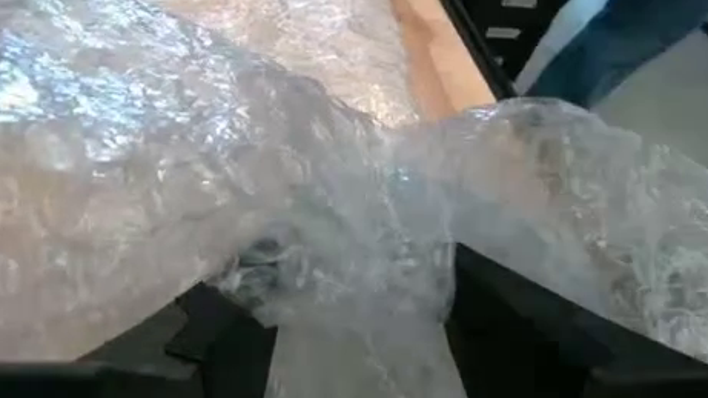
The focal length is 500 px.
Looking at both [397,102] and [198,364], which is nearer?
[198,364]

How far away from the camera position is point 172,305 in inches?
2.83

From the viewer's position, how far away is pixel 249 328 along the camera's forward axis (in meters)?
0.075

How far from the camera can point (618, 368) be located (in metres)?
0.061

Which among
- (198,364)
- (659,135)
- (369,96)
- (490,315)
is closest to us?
(198,364)

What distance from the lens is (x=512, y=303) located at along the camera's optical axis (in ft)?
0.257

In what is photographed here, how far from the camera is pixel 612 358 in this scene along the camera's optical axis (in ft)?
0.206

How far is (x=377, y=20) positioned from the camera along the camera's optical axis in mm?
341

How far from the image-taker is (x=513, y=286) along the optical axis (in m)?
0.085

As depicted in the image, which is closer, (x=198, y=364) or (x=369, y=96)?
(x=198, y=364)

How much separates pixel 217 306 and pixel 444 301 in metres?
0.046

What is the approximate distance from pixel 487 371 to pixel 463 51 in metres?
0.293

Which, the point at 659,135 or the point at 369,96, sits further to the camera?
the point at 659,135

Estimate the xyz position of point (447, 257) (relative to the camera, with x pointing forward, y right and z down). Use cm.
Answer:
(10.2, 1.9, 1.2)

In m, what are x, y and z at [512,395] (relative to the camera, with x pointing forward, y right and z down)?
(0.079, 0.024, 0.030)

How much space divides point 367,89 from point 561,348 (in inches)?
9.62

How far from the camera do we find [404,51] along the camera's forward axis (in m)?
0.327

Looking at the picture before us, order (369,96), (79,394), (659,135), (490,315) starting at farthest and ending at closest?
(659,135) > (369,96) > (490,315) > (79,394)

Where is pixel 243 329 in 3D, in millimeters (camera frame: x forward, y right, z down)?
(72, -16, 19)

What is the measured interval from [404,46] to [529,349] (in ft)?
0.934

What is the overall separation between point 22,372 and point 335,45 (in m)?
0.302

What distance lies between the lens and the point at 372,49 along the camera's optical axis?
31.9cm
